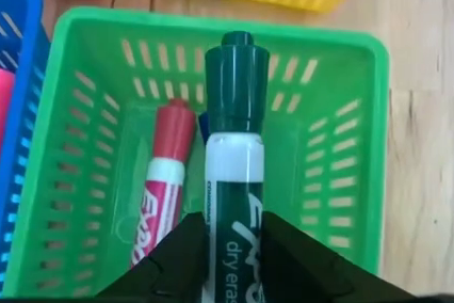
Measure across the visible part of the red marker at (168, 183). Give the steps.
True size ≈ 1.6 cm
Endpoints: (146, 180), (182, 186)
Apparent size = √((182 − 146)² + (186 − 180)²) = 36 px
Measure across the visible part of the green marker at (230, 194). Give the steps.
True size ≈ 1.5 cm
Endpoints: (206, 194), (261, 196)
Apparent size = √((261 − 206)² + (196 − 194)²) = 55 px
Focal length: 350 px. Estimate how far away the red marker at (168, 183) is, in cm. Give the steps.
Depth = focal length × true size ÷ apparent size = 350 × 1.6 ÷ 36 = 15.6 cm
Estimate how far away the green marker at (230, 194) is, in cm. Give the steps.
Depth = focal length × true size ÷ apparent size = 350 × 1.5 ÷ 55 = 9.5 cm
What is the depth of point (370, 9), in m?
0.18
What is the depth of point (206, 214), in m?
0.09
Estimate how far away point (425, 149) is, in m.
0.17
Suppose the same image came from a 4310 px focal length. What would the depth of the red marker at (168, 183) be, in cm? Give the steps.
Depth = focal length × true size ÷ apparent size = 4310 × 1.6 ÷ 36 = 191.6 cm
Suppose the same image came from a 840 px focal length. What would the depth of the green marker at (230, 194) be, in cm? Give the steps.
Depth = focal length × true size ÷ apparent size = 840 × 1.5 ÷ 55 = 22.9 cm
